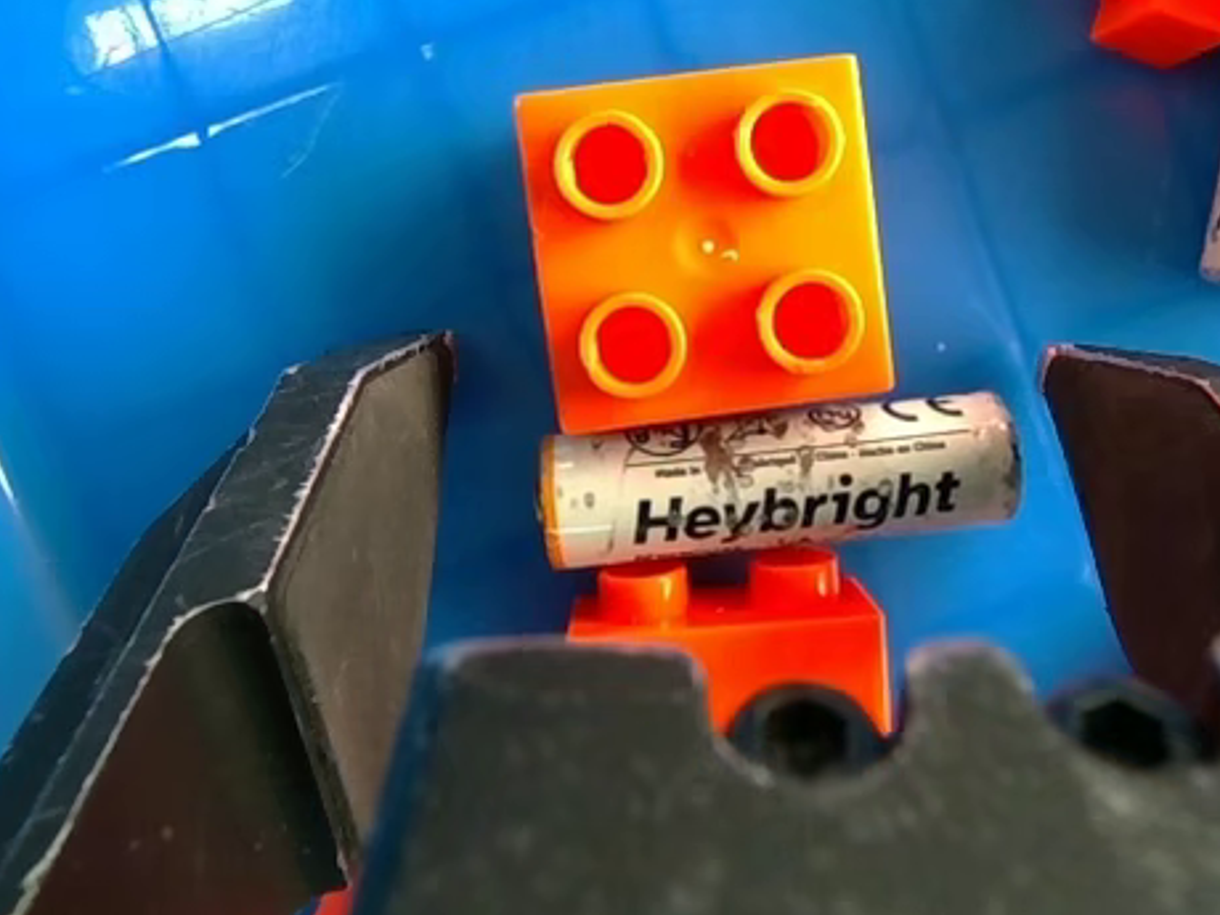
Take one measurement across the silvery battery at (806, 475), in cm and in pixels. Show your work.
Physical size ≈ 4.6 cm
Edges: (541, 506), (1018, 451)
Size in pixels = √((1018 − 541)² + (506 − 451)²) = 480 px
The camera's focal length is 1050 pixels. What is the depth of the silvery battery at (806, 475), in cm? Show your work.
Distance = focal length × physical size ÷ size in pixels = 1050 × 4.6 ÷ 480 = 10.1 cm
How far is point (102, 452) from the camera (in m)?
0.11
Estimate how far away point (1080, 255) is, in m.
0.12
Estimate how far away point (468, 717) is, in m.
0.05
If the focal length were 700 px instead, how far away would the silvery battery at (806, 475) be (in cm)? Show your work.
Distance = focal length × physical size ÷ size in pixels = 700 × 4.6 ÷ 480 = 6.7 cm
